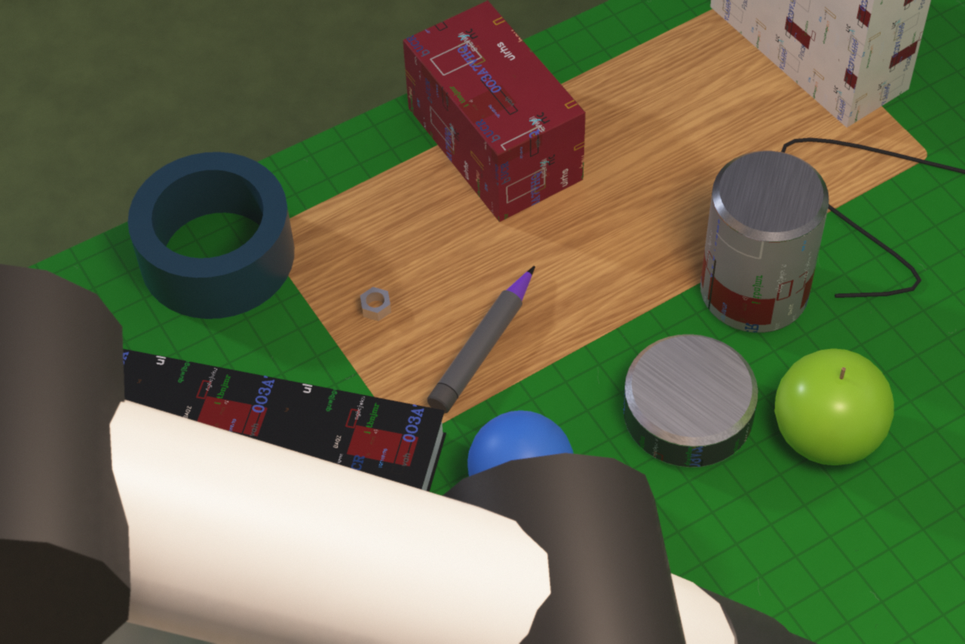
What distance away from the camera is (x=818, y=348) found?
1.232 meters

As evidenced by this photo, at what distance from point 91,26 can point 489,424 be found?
1.691 meters

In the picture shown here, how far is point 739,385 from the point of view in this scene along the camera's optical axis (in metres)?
1.176

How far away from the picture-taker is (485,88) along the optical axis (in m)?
1.271

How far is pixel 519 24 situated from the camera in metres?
2.636

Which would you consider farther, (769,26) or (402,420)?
(769,26)

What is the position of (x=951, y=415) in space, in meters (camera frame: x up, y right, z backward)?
(-0.061, 0.306, -1.200)

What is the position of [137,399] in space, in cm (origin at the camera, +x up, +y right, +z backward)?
(-5.0, -22.3, -118.8)

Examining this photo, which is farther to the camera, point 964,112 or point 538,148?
point 964,112

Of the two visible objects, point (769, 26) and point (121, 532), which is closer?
point (121, 532)

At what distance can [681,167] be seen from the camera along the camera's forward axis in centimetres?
132.3

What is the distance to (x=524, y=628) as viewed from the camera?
0.621 m

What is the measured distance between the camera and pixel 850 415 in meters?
1.130

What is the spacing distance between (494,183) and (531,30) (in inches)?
55.09

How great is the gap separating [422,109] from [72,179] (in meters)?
1.268

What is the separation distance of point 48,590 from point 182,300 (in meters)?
0.718

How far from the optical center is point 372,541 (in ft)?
1.955
